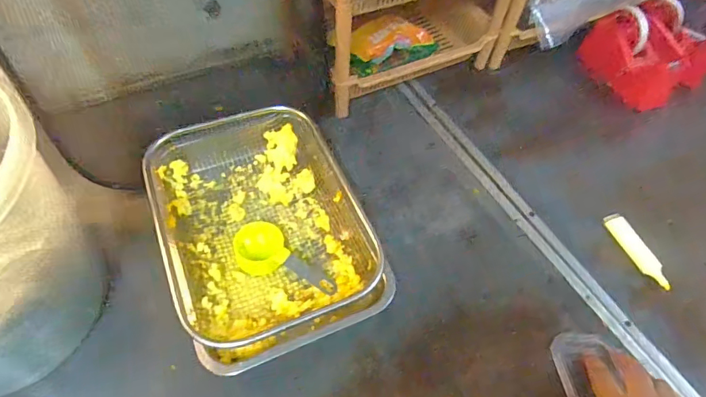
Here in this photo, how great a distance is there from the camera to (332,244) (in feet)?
1.789

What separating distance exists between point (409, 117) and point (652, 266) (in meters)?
0.367

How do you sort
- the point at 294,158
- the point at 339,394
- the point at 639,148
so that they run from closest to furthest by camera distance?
1. the point at 339,394
2. the point at 294,158
3. the point at 639,148

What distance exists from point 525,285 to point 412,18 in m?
0.503

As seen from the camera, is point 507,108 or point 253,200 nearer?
point 253,200

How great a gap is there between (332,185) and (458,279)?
0.187 m

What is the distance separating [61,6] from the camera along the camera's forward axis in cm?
55.6

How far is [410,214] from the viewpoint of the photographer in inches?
23.20

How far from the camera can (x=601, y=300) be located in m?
0.516

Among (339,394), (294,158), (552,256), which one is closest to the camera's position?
(339,394)

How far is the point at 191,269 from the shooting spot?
1.644ft

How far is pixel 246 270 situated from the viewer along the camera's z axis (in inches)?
20.73

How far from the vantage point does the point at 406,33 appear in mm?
678

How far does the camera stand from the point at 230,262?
1.756ft

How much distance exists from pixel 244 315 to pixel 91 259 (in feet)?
0.555

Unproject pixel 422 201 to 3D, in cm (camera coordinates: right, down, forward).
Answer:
(9.2, 0.4, 60.2)

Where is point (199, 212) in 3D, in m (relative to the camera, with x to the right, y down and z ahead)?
(-0.192, 0.018, 0.572)

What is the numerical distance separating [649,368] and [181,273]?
0.503m

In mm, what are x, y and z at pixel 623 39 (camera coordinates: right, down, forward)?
(431, -252, 728)

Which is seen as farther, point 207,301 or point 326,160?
point 326,160

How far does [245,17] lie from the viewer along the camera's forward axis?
0.710m

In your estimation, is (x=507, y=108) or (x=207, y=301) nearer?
(x=207, y=301)

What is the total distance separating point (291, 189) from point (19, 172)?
303 millimetres
